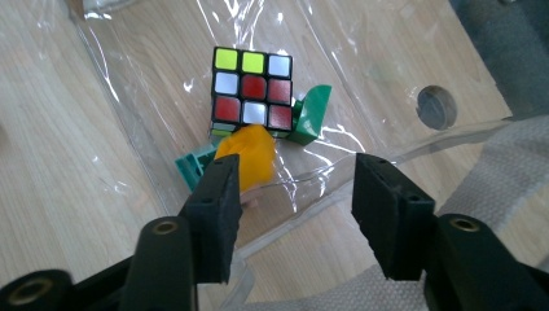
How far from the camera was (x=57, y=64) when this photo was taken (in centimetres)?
22.3

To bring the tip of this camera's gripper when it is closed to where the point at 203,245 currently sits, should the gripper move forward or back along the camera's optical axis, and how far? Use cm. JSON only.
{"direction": "back", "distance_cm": 3.9}

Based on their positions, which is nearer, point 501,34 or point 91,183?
point 91,183

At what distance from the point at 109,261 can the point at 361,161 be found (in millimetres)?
209

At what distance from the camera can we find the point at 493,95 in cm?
31.1

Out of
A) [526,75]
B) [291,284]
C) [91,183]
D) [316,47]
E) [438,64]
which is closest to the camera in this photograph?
[91,183]

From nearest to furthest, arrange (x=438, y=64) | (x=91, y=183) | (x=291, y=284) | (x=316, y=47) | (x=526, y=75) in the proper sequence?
(x=91, y=183)
(x=291, y=284)
(x=316, y=47)
(x=438, y=64)
(x=526, y=75)

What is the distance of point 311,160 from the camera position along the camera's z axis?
25.5 cm

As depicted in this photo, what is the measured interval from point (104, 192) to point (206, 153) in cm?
8.9

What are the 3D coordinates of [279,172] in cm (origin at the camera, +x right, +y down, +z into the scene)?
(0.4, 1.5, 24.8)

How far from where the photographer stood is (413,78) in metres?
0.29

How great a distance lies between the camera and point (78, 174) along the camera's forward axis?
0.707 feet

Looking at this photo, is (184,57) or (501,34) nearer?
(184,57)

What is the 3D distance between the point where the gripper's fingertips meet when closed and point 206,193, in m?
0.04

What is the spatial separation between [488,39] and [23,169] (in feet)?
4.99

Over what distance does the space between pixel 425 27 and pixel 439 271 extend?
31.7 cm

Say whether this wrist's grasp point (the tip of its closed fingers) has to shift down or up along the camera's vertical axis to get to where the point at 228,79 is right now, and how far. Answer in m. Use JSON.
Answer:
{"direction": "up", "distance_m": 0.058}

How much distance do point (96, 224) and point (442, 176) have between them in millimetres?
313

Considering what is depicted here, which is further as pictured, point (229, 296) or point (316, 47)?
point (316, 47)

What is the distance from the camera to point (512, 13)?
1.20 m

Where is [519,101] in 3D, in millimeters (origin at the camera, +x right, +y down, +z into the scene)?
(1008, -221, 1149)

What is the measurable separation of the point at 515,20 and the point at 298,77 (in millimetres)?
1470

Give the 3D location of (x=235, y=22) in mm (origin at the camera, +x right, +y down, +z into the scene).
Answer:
(-36, -122, 259)

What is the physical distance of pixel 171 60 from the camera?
0.794ft

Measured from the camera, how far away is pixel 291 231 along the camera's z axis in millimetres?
243

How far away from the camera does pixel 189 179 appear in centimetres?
21.6

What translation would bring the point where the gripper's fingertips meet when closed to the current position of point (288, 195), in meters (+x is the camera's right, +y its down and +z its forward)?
(0.003, 0.028, 0.134)
